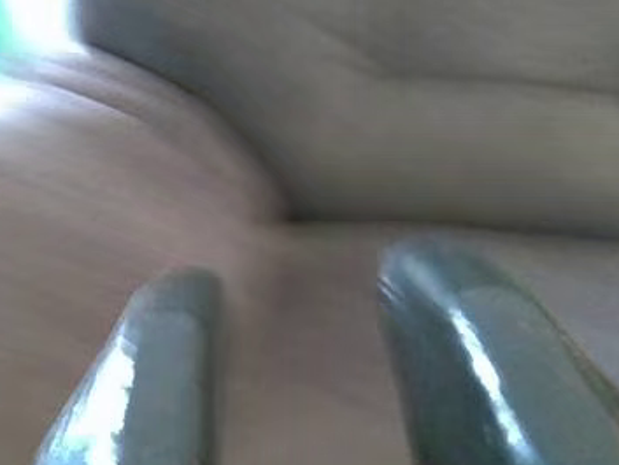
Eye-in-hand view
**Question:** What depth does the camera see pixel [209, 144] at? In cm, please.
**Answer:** about 55.8 centimetres

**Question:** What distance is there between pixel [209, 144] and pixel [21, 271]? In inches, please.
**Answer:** about 12.1 inches

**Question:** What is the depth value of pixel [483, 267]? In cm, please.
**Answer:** about 8.4 centimetres

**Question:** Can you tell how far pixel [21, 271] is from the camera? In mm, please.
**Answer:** about 265 millimetres

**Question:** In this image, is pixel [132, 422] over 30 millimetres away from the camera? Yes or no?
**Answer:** yes

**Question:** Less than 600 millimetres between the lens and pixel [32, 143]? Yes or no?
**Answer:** yes

